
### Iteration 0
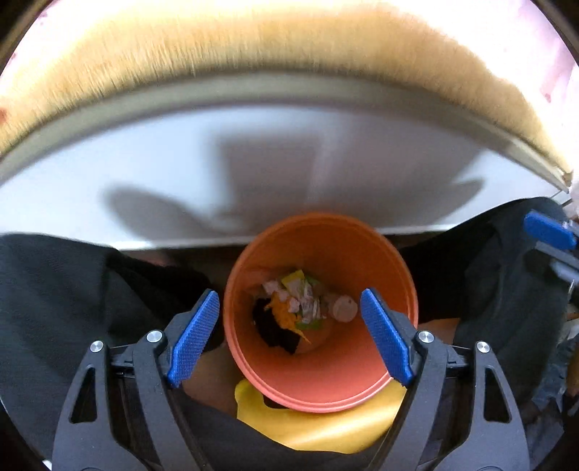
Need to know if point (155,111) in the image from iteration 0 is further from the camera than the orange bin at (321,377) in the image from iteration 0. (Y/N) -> N
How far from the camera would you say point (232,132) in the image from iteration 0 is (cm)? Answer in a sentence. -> In camera coordinates, point (232,132) in the image from iteration 0 has a depth of 16.2 cm.

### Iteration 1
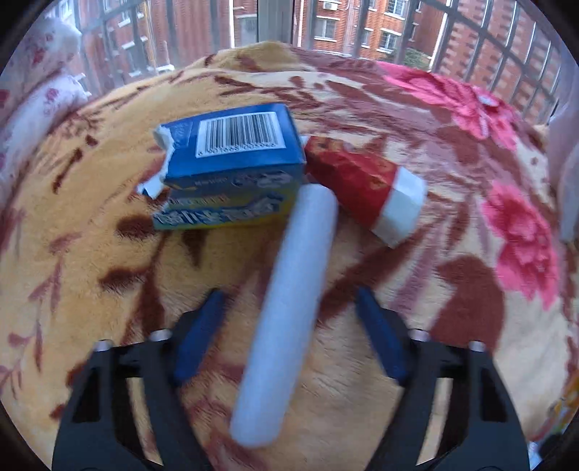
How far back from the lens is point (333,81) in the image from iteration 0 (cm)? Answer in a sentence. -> The z-distance from the camera to point (333,81) in the image from iteration 0 is 10.0 cm.
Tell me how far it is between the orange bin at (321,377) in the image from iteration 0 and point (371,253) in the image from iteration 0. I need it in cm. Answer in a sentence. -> The 3D distance between the orange bin at (321,377) in the image from iteration 0 and point (371,253) in the image from iteration 0 comes to 20.0 cm.
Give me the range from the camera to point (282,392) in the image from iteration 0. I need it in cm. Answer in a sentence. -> The camera depth at point (282,392) in the image from iteration 0 is 20.2 cm.
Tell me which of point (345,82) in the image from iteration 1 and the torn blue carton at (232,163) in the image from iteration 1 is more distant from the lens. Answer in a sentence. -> From the camera's viewpoint, the farther of point (345,82) in the image from iteration 1 and the torn blue carton at (232,163) in the image from iteration 1 is point (345,82) in the image from iteration 1.
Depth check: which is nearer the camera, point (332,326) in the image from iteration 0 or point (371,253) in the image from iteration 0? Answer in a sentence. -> Of point (332,326) in the image from iteration 0 and point (371,253) in the image from iteration 0, the lower depth value goes to point (371,253) in the image from iteration 0.
